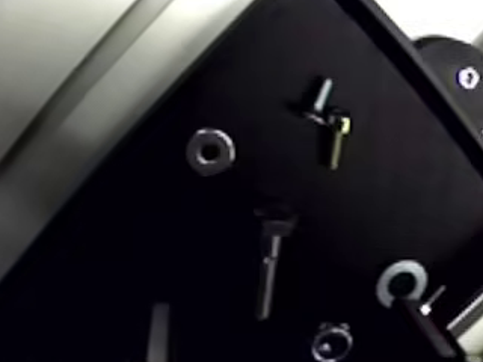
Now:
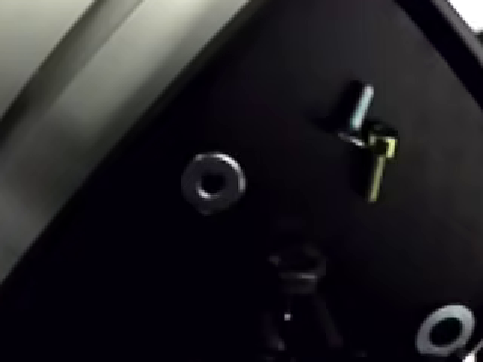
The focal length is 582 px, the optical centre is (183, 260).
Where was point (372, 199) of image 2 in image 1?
[333, 167]
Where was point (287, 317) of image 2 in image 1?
[266, 260]
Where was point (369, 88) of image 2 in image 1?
[328, 80]
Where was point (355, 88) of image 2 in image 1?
[318, 80]
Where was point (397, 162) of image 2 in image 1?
[352, 137]
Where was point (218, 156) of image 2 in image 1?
[214, 131]
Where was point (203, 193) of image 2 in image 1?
[202, 160]
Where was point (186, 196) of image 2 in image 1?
[190, 162]
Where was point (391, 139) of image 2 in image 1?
[346, 119]
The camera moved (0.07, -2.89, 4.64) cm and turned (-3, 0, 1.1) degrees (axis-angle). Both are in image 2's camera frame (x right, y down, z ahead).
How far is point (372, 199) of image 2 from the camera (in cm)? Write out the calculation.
Match in image 1: (333, 167)
Lens distortion: too large to triangulate
Depth ≈ 15.9 cm
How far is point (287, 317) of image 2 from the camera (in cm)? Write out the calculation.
Match in image 1: (266, 260)
Lens distortion: small
With the camera's turn undone = (266, 260) rotated by (3, 0, -1.1) degrees = (266, 228)
Parallax in y = 228 - 317 = -89 px
Pixels from centre = 228 - 260 = -32 px
Depth = (focal length * move down - pixels from centre * move ahead) / parallax = (582 * (-2.89) - (-32) * 4.64) / (-89) = (-1681.98 - (-148.48)) / (-89) = -1533.5 / (-89) = 17.2 cm
